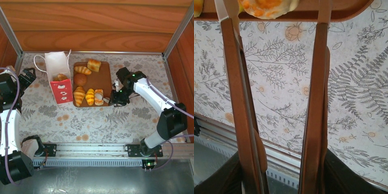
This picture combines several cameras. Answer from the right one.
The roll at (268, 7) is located 12.5 cm from the end effector's fingertips.
